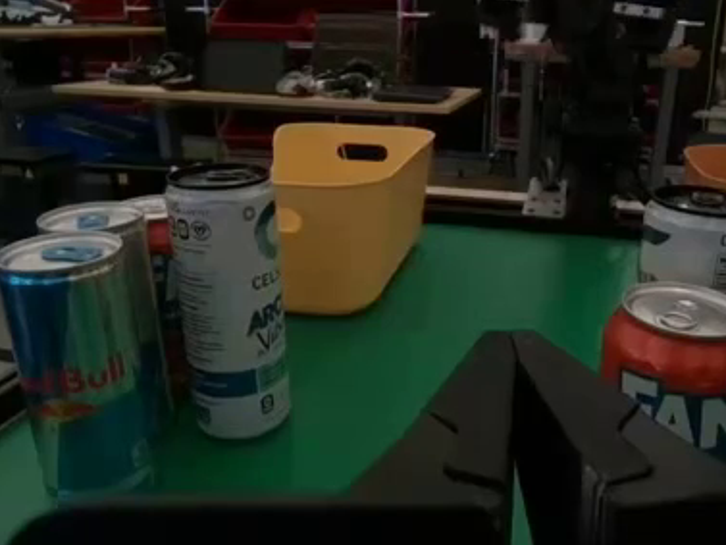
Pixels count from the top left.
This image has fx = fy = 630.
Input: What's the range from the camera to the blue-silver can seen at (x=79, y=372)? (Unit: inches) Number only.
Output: 12.0
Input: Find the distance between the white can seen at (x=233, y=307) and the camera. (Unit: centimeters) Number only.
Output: 35.0
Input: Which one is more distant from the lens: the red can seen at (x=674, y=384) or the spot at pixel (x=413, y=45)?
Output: spot at pixel (x=413, y=45)
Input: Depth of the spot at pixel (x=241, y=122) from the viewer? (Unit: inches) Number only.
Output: 147.6
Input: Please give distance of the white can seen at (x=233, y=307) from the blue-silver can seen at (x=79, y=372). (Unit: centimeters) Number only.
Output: 7.9
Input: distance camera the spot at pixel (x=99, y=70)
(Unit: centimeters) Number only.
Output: 385.4
